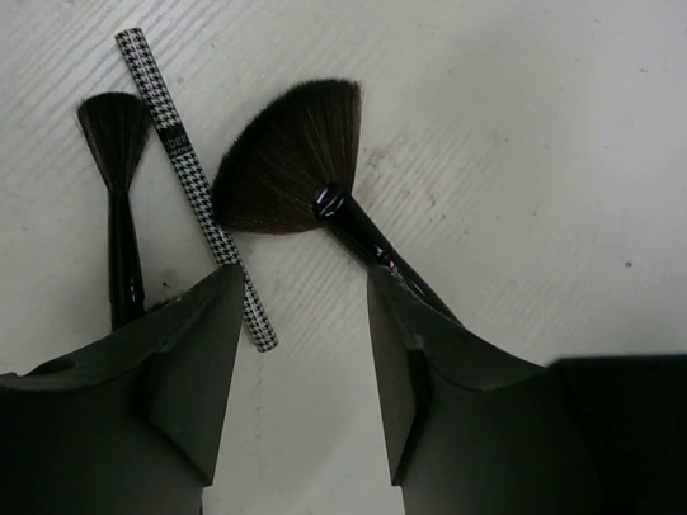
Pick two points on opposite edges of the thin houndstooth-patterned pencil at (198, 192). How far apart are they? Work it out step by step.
Physical size ≈ 13.2 cm
Edge pixels: (126, 30), (268, 350)
Apparent size = sqrt((268 - 126)^2 + (350 - 30)^2) = 350 px
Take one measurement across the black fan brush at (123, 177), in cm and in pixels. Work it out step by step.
Physical size ≈ 7.4 cm
Edge pixels: (110, 93), (143, 298)
Apparent size = sqrt((143 - 110)^2 + (298 - 93)^2) = 208 px
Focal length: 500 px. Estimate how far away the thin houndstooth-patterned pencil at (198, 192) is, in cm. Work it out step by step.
Depth = focal length * physical size / apparent size = 500 * 13.2 / 350 = 18.9 cm
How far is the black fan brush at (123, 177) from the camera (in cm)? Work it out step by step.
Depth = focal length * physical size / apparent size = 500 * 7.4 / 208 = 17.8 cm
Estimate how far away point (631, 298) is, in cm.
27.7
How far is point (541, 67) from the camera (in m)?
0.236
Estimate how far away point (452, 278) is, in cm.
23.4
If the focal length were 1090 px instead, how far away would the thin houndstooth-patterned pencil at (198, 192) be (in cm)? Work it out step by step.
Depth = focal length * physical size / apparent size = 1090 * 13.2 / 350 = 41.1 cm
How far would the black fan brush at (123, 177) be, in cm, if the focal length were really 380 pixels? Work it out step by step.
Depth = focal length * physical size / apparent size = 380 * 7.4 / 208 = 13.5 cm
